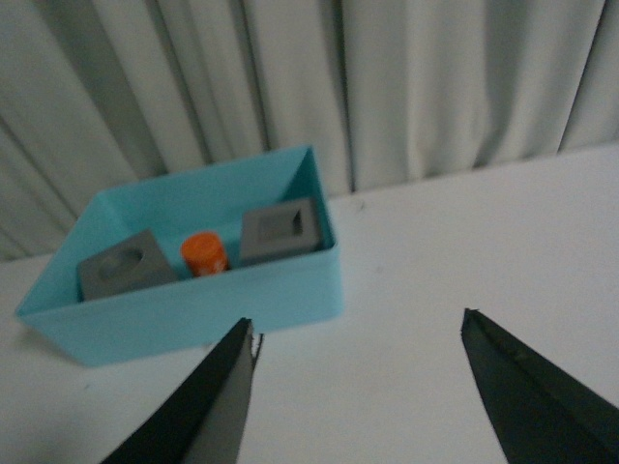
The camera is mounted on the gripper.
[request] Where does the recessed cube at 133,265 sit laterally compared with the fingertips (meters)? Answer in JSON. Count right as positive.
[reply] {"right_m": -0.207}
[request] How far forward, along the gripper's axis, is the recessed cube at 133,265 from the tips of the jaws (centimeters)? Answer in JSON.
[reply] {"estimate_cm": 28.1}
